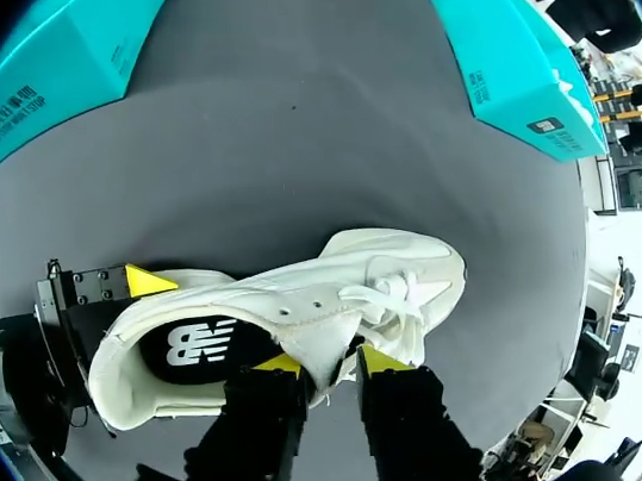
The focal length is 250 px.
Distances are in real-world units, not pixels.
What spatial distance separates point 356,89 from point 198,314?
236mm

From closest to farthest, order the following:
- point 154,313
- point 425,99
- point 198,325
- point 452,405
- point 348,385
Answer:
point 154,313 < point 198,325 < point 348,385 < point 425,99 < point 452,405

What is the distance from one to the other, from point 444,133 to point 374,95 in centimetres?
9.5

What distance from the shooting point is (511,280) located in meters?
0.286

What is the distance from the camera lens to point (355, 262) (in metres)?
0.142

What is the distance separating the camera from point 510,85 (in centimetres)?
19.0

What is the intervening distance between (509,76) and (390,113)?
0.566 feet

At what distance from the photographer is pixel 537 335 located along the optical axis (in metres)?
0.325

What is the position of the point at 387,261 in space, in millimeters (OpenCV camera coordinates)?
(42, 13, 153)

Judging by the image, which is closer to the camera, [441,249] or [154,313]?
[154,313]

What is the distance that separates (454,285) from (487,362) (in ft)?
0.715

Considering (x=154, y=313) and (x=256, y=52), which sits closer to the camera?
(x=154, y=313)

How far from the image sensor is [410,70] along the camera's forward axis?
0.770 feet

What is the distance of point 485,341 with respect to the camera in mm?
273

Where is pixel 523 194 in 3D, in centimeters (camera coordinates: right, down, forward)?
(31.6, -7.8, 29.5)

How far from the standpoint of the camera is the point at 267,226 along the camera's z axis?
7.81 inches

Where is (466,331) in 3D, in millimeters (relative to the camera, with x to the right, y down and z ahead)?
(181, 113, 260)

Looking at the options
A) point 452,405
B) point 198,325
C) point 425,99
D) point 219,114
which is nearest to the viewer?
point 198,325

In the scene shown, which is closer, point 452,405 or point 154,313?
point 154,313

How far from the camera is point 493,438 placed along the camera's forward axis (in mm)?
312

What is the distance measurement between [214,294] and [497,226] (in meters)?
0.330

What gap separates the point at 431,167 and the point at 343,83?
0.414ft

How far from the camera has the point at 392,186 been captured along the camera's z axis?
22.7 centimetres
